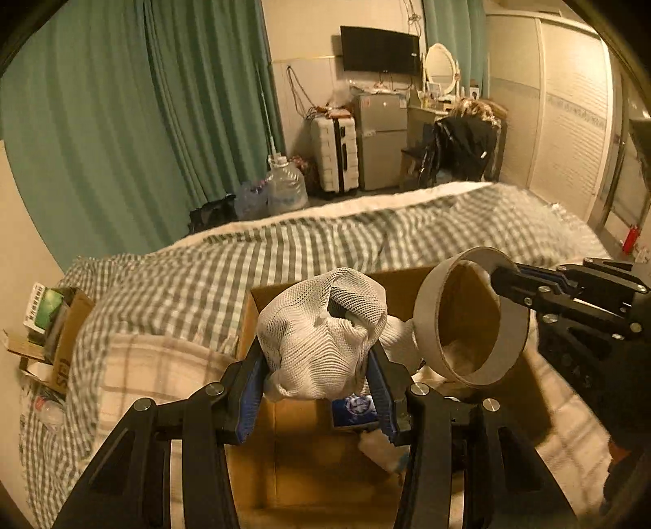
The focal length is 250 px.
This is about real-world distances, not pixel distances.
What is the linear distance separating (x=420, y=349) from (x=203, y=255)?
12.95 inches

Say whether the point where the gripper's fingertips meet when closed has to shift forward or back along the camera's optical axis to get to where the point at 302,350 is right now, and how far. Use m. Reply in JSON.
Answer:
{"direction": "back", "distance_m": 0.039}

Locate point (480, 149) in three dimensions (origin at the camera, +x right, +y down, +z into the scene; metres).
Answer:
(0.873, -0.680, 0.984)

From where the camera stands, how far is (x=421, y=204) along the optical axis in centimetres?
45.0

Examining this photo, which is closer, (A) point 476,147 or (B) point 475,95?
(A) point 476,147

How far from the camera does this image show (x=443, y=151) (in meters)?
1.108

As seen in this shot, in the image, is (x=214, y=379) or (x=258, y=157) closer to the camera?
(x=214, y=379)

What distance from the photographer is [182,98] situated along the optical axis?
1412 millimetres

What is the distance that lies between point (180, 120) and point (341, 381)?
224.0 cm

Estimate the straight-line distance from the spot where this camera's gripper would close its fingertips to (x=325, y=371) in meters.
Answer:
0.038

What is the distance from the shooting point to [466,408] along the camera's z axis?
0.063 metres

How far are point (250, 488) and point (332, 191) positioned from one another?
193.6 centimetres

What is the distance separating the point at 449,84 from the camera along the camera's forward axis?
157.1 centimetres

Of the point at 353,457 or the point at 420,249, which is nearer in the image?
the point at 353,457

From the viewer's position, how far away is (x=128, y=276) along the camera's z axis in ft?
1.067

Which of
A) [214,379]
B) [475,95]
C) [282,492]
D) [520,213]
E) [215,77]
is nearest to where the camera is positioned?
[282,492]

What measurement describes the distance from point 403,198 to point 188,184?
1.906 meters

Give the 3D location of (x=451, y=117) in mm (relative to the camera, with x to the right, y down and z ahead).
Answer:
(748, -883, 1017)

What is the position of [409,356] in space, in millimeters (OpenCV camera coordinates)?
(57, 47, 139)

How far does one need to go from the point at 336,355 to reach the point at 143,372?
8.62 inches

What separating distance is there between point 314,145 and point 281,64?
2.559 ft

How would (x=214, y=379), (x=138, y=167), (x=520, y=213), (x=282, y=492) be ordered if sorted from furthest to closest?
(x=138, y=167), (x=520, y=213), (x=214, y=379), (x=282, y=492)

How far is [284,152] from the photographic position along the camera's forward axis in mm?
1969

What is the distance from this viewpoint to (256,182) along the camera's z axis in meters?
1.903

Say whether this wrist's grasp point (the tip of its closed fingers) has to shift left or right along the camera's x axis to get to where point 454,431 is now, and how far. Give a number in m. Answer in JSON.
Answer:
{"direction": "right", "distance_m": 0.043}

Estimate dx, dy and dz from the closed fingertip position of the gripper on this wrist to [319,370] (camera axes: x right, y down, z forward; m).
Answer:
(0.002, 0.000, -0.039)

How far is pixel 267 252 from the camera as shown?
36.6cm
